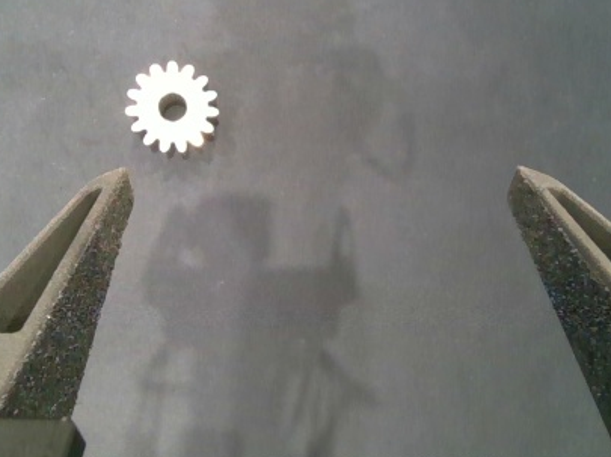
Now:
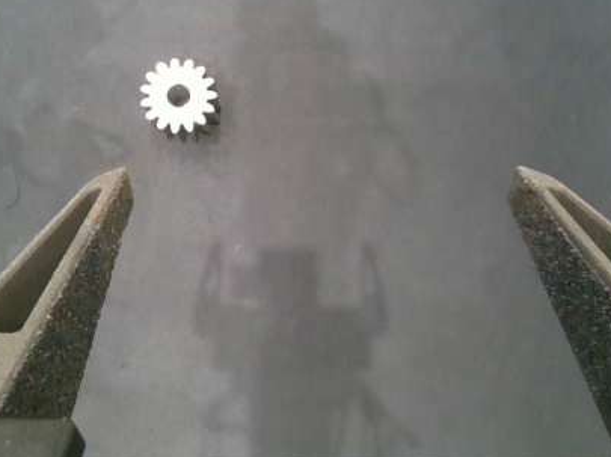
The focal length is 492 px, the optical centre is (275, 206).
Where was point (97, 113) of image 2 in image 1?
[70, 109]
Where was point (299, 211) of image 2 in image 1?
[293, 250]
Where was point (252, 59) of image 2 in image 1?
[261, 68]
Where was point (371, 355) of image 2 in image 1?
[351, 410]
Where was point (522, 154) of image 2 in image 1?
hidden
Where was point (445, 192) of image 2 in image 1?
[452, 244]
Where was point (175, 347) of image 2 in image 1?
[138, 387]
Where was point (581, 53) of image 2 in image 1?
out of view
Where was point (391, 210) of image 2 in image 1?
[392, 258]
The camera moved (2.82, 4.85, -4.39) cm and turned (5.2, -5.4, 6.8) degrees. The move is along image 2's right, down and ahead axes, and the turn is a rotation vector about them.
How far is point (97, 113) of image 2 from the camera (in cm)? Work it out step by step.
In image 1: (70, 109)
Lens distortion: small
With the camera's turn undone = (70, 109) rotated by (-5.2, 5.4, -6.8) degrees = (118, 178)
Disparity in y = 178 - 113 = 65 px
Pixels from centre = 178 - 206 = -28 px
Depth = (focal length * move down - pixels from centre * move ahead) / disparity = (492 * 4.85 - (-28) * (-4.39)) / 65 = (2386.2 - 122.92) / 65 = 2263.28 / 65 = 34.8 cm
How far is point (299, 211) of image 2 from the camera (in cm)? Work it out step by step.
In image 1: (293, 250)
Lens distortion: small
With the camera's turn undone = (293, 250) rotated by (-5.2, 5.4, -6.8) degrees = (348, 291)
Disparity in y = 291 - 211 = 80 px
Pixels from centre = 291 - 206 = 85 px
Depth = (focal length * move down - pixels from centre * move ahead) / disparity = (492 * 4.85 - 85 * (-4.39)) / 80 = (2386.2 - (-373.15)) / 80 = 2759.35 / 80 = 34.5 cm
